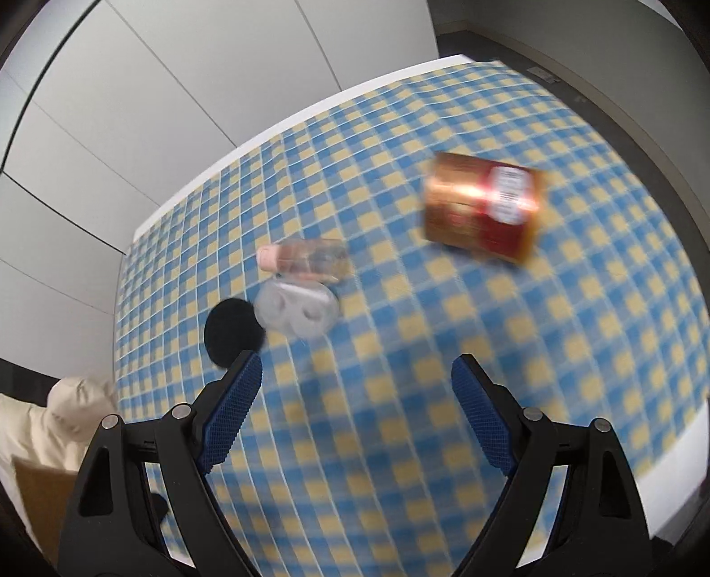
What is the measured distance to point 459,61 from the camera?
233mm

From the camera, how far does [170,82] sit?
566mm

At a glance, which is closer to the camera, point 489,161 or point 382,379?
point 489,161

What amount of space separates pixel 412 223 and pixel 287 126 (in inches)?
8.05

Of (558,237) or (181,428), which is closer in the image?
(181,428)

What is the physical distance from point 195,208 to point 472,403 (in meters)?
0.322

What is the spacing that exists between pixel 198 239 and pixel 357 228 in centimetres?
17.3

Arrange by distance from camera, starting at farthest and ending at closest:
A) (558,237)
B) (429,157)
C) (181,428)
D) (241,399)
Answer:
(429,157), (558,237), (241,399), (181,428)

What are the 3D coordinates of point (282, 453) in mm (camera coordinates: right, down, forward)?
(-47, 106, 152)

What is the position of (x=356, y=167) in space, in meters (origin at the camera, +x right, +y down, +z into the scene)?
(0.001, -0.099, 0.212)

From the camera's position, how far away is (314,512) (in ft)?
0.432

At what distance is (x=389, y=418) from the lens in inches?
5.60

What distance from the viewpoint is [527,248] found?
11.6 centimetres

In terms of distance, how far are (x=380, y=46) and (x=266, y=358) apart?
3.500 feet

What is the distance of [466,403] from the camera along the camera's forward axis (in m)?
0.096

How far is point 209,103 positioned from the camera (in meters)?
0.710

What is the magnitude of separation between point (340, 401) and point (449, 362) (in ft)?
0.217

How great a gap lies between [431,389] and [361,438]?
49 millimetres

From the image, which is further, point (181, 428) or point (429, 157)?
point (429, 157)

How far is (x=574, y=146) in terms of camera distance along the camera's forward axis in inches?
6.11

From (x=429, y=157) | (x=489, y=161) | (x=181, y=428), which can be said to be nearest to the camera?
(x=181, y=428)

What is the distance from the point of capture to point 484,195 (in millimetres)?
115

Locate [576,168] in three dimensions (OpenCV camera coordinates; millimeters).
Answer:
(173, -92, 150)
